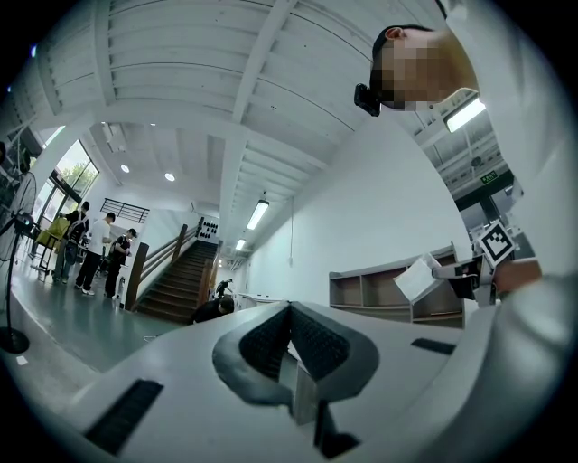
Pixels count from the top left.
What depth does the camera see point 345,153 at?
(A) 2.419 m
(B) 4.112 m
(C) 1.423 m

C

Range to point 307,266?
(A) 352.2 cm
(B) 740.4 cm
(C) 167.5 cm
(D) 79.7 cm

C

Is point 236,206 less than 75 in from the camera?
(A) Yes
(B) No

B

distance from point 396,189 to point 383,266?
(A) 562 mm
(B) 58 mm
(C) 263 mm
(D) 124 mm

A

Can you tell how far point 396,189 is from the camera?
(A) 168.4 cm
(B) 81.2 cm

B

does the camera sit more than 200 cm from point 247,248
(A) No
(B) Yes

B

